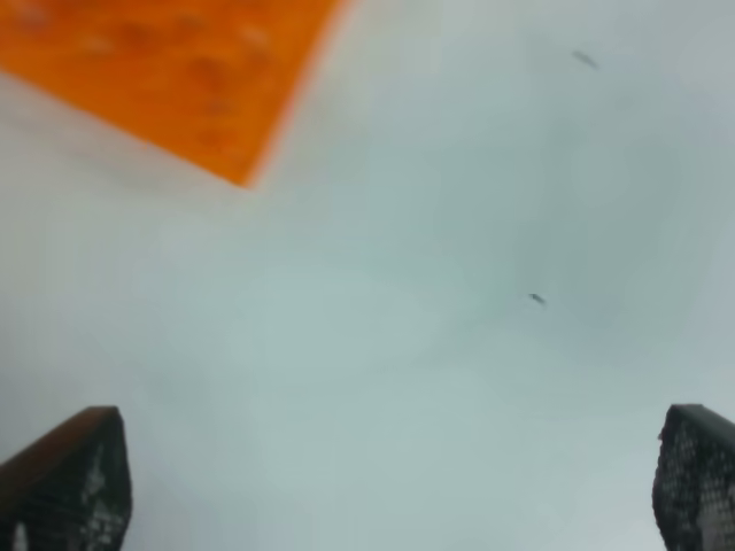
How far away does pixel (316, 408) sit from the point where this was shot?
Options: 72.9 cm | 36.0 cm
Answer:
36.0 cm
Any idea how far the rack @ (173, 69) is from pixel (257, 377)?
Options: 29.0 cm | 15.4 cm
Answer:
15.4 cm
how far between pixel (108, 433) and pixel (400, 409)
Options: 54.3 cm | 26.4 cm
Answer:
26.4 cm
Please give distance of pixel (316, 408) from pixel (698, 164).
Options: 11.6 cm | 92.4 cm | 23.2 cm | 46.3 cm
Answer:
23.2 cm
For this image, determine the depth of the rack @ (173, 69).
Options: 20.8 cm | 31.4 cm
Answer:
31.4 cm
